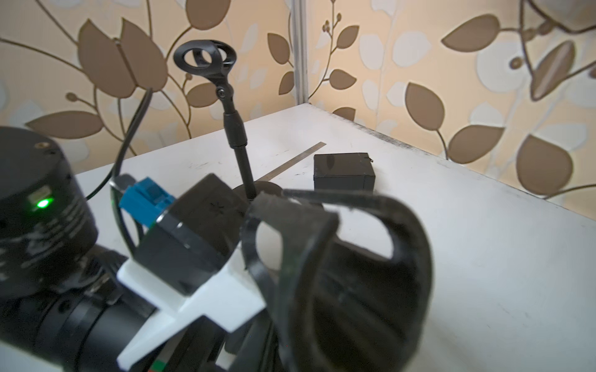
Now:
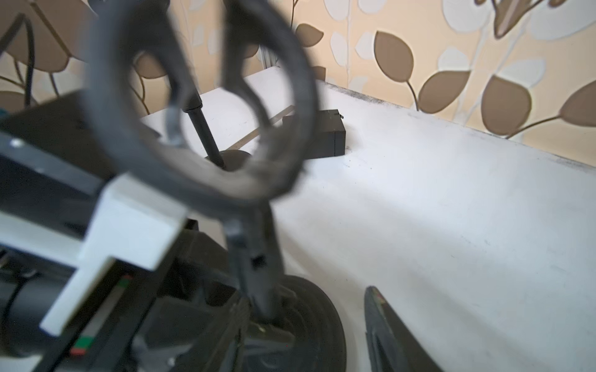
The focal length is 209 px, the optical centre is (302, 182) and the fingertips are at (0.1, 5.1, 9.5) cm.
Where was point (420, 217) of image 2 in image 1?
[450, 275]
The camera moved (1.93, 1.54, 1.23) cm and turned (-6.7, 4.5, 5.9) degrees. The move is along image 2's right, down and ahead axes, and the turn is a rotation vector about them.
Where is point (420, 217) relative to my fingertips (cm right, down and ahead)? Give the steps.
Match in image 1: (450, 275)
Lens distortion: small, but non-square pixels can throw off triangulation
Estimated depth: about 26.5 cm
Right of the camera: about 14.9 cm
Down from the camera: about 4.2 cm
Offset = (right, down, depth) - fingertips = (14.9, 4.2, 26.5) - (0.1, 5.1, 9.5) = (14.8, -0.9, 17.0) cm
Between the fingers? no
